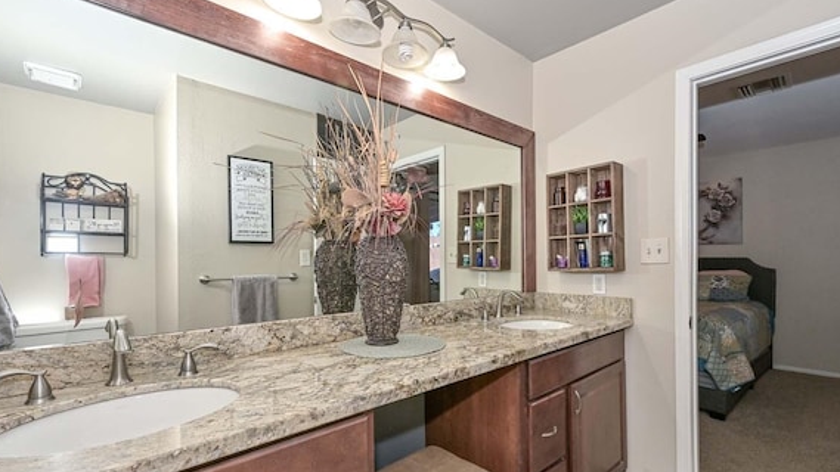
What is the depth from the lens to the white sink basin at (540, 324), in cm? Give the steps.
Edges: (500, 325), (572, 325)
Physical size across the view ≈ 36.5 cm
Size in pixels = 572 - 500 = 72 px
Focal length ≈ 400 px
Depth = focal length * physical size / size in pixels = 400 * 36.5 / 72 = 202.8 cm
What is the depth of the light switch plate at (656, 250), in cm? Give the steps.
Edges: (640, 250), (669, 250)
Physical size across the view ≈ 13.9 cm
Size in pixels = 669 - 640 = 29 px
Depth = focal length * physical size / size in pixels = 400 * 13.9 / 29 = 191.7 cm
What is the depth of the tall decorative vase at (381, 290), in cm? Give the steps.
Edges: (381, 236), (381, 345)
Physical size across the view ≈ 37.7 cm
Size in pixels = 345 - 236 = 109 px
Depth = focal length * physical size / size in pixels = 400 * 37.7 / 109 = 138.3 cm
